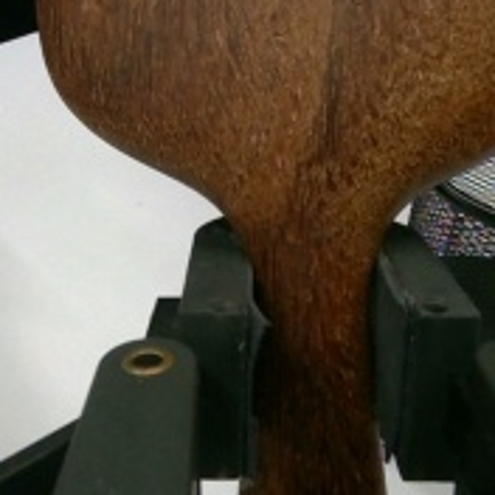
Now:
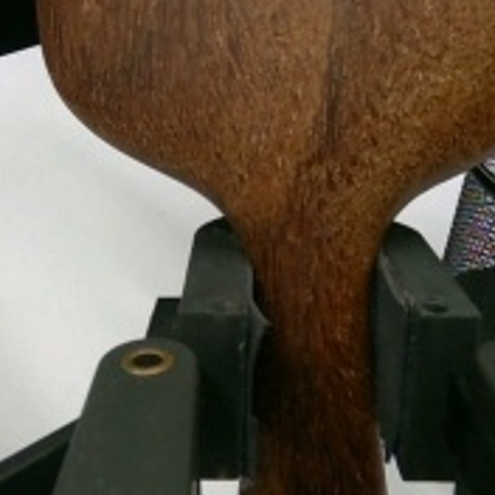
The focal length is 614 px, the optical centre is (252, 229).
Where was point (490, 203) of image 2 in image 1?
[437, 198]
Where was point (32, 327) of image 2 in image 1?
[12, 317]
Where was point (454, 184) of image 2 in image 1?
hidden
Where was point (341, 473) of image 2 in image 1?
on the gripper
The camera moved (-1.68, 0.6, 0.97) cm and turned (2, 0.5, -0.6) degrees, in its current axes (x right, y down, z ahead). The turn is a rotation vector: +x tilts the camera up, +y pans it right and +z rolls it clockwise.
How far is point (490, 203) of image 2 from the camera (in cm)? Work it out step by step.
Match in image 1: (437, 198)
Lens distortion: small
Corrected for the turn = (437, 198) rotated by (-2, -0.5, 0.6) degrees = (431, 221)
Disparity in x = 431 - 490 = -59 px
Pixels from centre = 431 - 252 = 179 px
Depth = (focal length * move right - pixels from centre * move ahead) / disparity = (614 * (-1.68) - 179 * 0.97) / (-59) = (-1031.52 - 173.63) / (-59) = -1205.15 / (-59) = 20.4 cm
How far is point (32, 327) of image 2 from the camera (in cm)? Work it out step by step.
Match in image 1: (12, 317)
Lens distortion: small
Corrected for the turn = (12, 317) rotated by (-2, -0.5, 0.6) degrees = (3, 337)
Disparity in x = 3 - 32 = -29 px
Pixels from centre = 3 - 252 = -249 px
Depth = (focal length * move right - pixels from centre * move ahead) / disparity = (614 * (-1.68) - (-249) * 0.97) / (-29) = (-1031.52 - (-241.53)) / (-29) = -789.99 / (-29) = 27.2 cm
